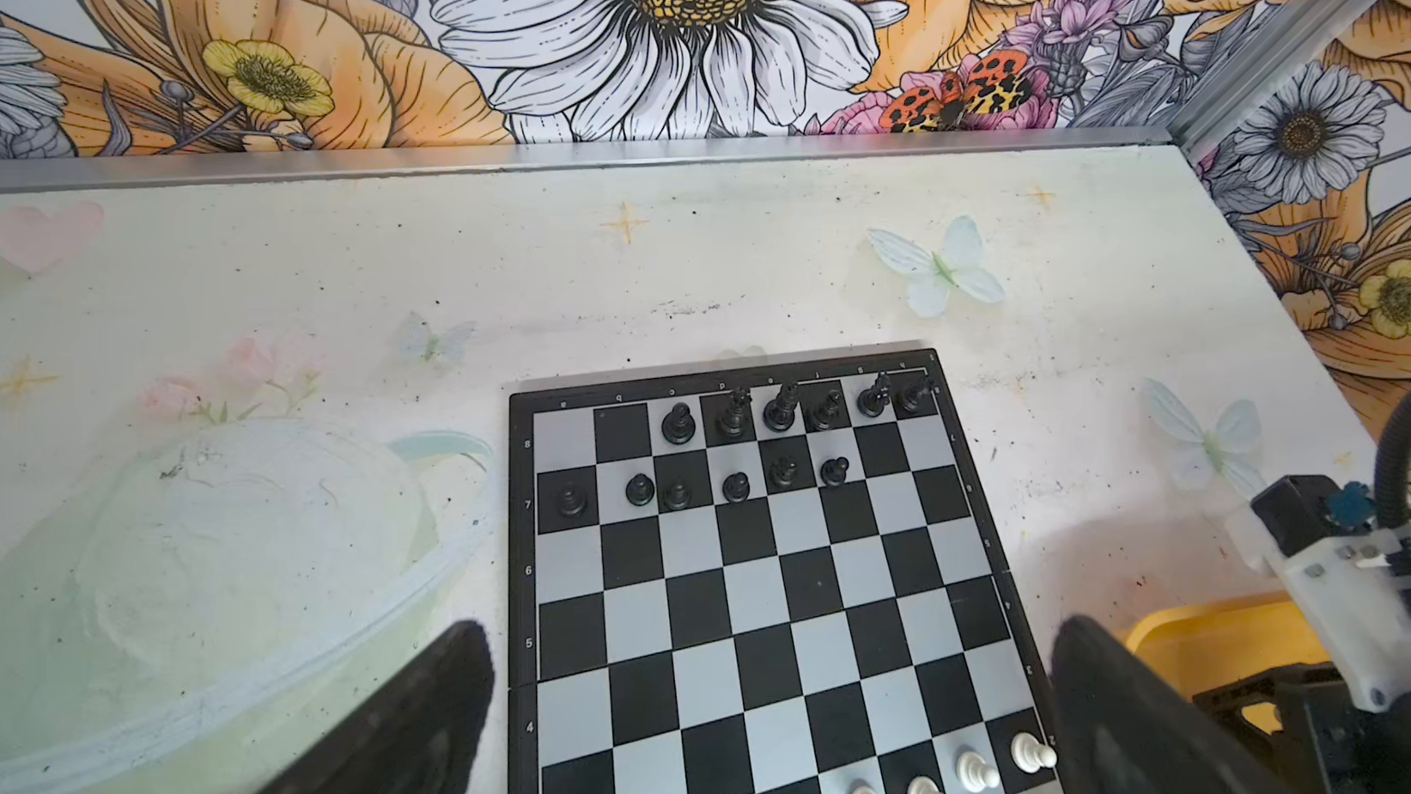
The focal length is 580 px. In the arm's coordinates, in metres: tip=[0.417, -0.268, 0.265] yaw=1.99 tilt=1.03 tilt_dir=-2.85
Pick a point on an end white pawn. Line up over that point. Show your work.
End white pawn: at (976, 772)
Where the gripper would land: (676, 694)
Gap right in the picture ≈ 0.151 m
Gap up in the picture ≈ -0.033 m
Picture right, in the arm's axes = (cos(yaw), sin(yaw)) = (cos(1.99), sin(1.99)) = (-0.407, 0.913)
Picture up, in the arm's axes = (-sin(yaw), cos(yaw)) = (-0.913, -0.407)
Move = gap right × picture right + gap up × picture up = 0.151 × (-0.407, 0.913) + (-0.033) × (-0.913, -0.407) = (-0.031, 0.151) m
Goal = tip + move = (0.417, -0.268) + (-0.031, 0.151) = (0.386, -0.117) m
Length of the move = √((-0.031)² + 0.151²) = 0.154 m
Lined up to begin with (within 0.02 m)? 0.154 ≥ 0.02, so no
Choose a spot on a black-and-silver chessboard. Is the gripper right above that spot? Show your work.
Black-and-silver chessboard: at (781, 647)
Where the gripper would land: (676, 694)
Gap right in the picture ≈ 0.054 m
Gap up in the picture ≈ 0.020 m
Picture right, in the arm's axes = (cos(yaw), sin(yaw)) = (cos(1.99), sin(1.99)) = (-0.407, 0.913)
Picture up, in the arm's axes = (-sin(yaw), cos(yaw)) = (-0.913, -0.407)
Move = gap right × picture right + gap up × picture up = 0.054 × (-0.407, 0.913) + 0.020 × (-0.913, -0.407) = (-0.040, 0.041) m
Goal = tip + move = (0.417, -0.268) + (-0.040, 0.041) = (0.377, -0.227) m
Length of the move = √((-0.040)² + 0.041²) = 0.057 m
Lined up (within 0.02 m)? 0.057 ≥ 0.02, so no
